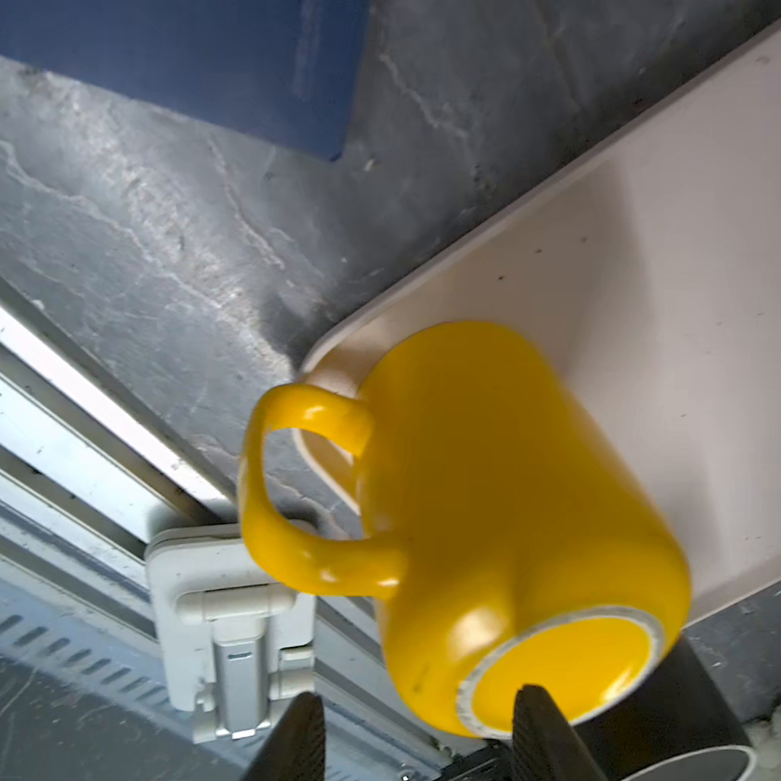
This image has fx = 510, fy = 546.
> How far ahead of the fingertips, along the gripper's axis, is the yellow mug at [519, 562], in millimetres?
24
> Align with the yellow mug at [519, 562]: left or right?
right
